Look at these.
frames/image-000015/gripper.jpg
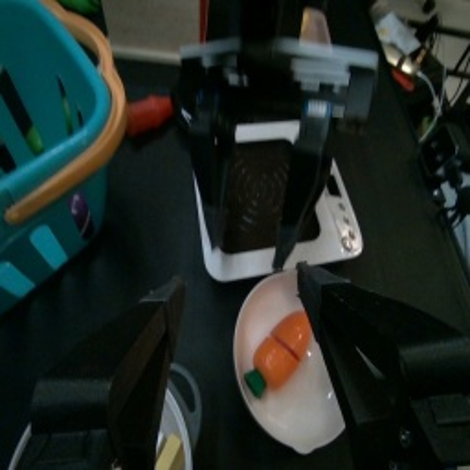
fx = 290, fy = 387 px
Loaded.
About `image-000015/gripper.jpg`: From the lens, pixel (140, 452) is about 97 mm away.
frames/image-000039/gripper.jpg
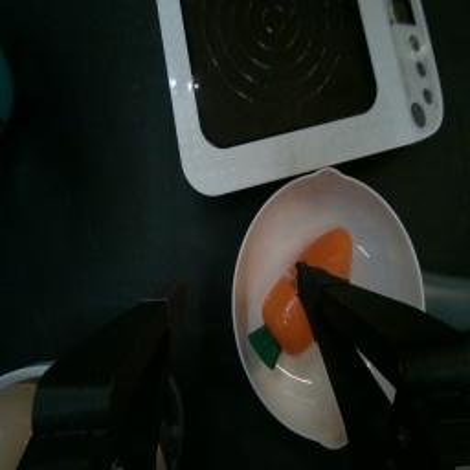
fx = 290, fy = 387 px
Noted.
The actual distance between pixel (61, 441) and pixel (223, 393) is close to 132 mm.
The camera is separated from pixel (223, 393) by 190 mm.
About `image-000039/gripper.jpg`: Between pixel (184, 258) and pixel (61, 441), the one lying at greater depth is pixel (184, 258).
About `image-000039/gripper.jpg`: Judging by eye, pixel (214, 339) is 192 mm from the camera.
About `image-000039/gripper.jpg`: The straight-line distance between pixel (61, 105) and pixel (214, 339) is 162 mm.
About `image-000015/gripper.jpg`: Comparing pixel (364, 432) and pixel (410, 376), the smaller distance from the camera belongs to pixel (410, 376).
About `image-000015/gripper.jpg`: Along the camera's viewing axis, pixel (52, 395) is 69 mm out.
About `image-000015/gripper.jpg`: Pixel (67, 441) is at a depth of 68 mm.
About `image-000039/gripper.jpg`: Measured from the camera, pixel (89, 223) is 194 mm away.
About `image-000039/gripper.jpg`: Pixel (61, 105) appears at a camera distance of 201 mm.
